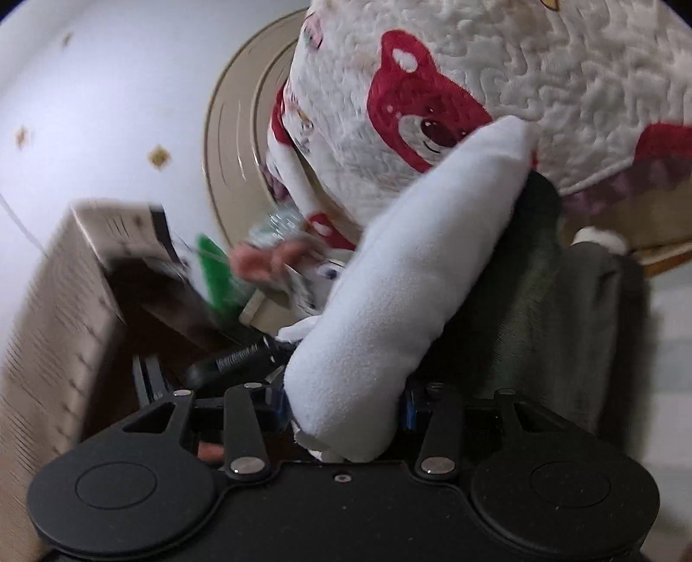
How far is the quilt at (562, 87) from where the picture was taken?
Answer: ~20.9 centimeters.
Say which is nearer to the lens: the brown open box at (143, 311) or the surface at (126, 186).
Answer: The brown open box at (143, 311).
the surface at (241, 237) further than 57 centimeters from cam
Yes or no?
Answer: Yes.
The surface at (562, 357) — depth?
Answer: ~18.7 centimeters.
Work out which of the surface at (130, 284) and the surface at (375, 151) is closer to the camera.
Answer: The surface at (130, 284).
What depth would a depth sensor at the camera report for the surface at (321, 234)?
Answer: ~75.3 centimeters.
